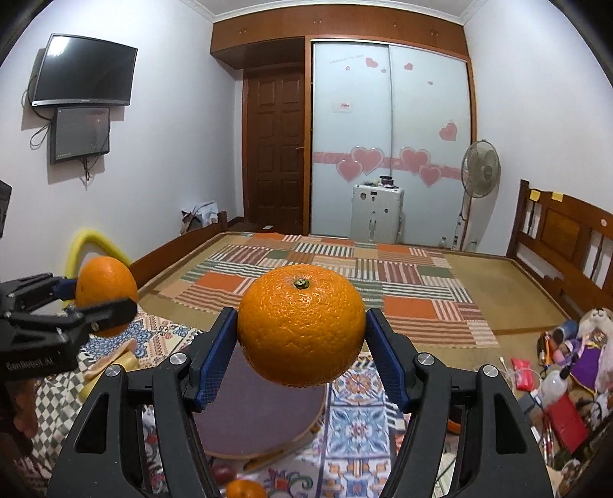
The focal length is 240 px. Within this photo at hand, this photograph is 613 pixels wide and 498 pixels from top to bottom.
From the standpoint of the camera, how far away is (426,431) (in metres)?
0.043

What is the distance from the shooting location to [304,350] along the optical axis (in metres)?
0.087

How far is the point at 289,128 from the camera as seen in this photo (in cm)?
243.0

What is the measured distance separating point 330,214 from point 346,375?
1921mm

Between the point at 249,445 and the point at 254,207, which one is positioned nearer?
the point at 249,445

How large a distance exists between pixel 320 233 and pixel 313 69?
5.082 feet

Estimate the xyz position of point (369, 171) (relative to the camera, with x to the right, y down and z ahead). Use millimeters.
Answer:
(600, -708, 1893)

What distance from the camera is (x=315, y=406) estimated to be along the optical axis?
206 mm

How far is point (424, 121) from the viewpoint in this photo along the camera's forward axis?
159.5 cm

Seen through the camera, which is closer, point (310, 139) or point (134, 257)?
point (134, 257)

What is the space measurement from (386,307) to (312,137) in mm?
1690

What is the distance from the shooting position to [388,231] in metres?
1.645

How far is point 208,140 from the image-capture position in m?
2.085

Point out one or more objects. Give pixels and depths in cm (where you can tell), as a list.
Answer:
- dark red fruit (224,473)
- plate (264,414): 20.6 cm

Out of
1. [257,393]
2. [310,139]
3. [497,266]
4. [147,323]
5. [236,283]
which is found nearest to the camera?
[257,393]

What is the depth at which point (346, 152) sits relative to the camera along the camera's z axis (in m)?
1.880

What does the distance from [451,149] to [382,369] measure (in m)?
2.226

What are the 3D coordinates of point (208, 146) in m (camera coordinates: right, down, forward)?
(-0.915, -1.092, 2.107)
